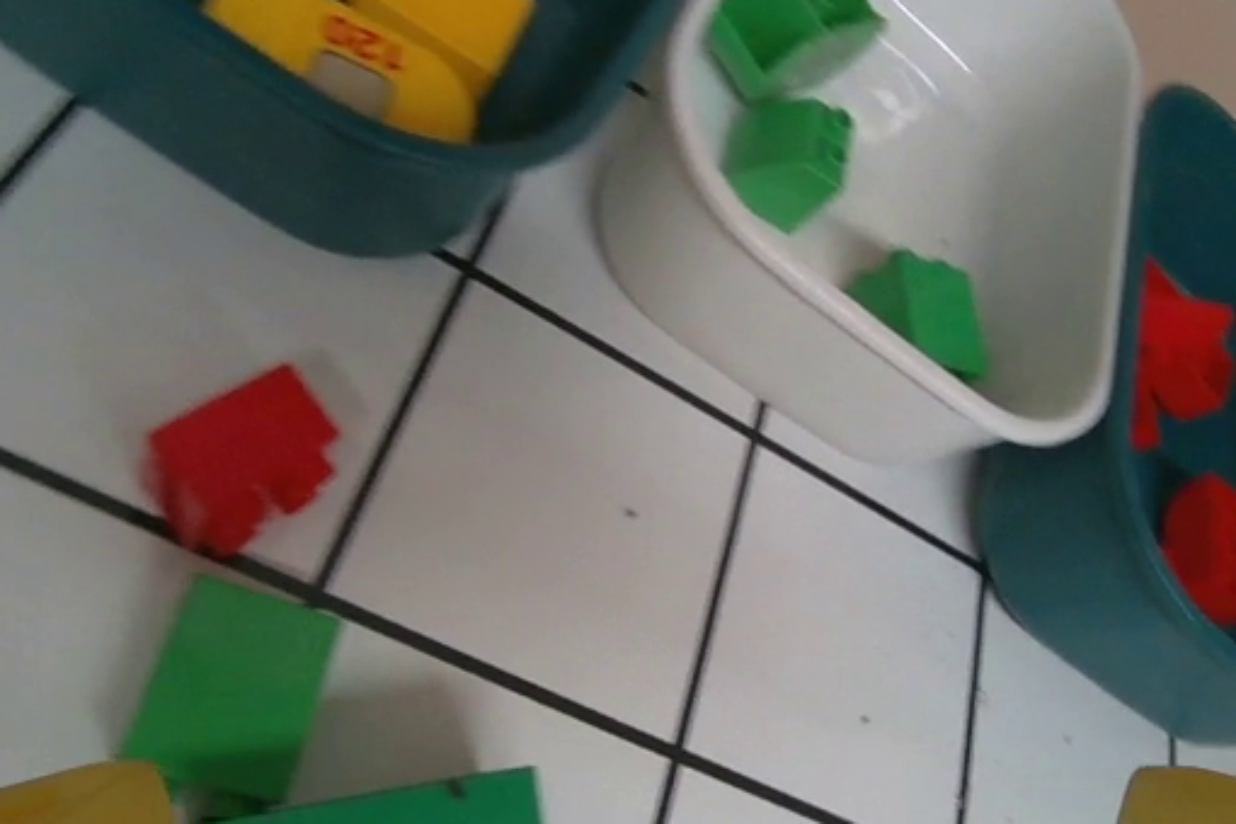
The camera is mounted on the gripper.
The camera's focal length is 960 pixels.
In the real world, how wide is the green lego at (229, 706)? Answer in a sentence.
That'd be about 0.031 meters.
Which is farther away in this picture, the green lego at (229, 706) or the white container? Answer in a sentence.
My answer is the white container.
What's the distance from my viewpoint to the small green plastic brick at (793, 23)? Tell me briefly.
Maybe 0.307 meters.
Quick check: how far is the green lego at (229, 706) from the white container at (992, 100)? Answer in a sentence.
It comes to 0.383 meters.
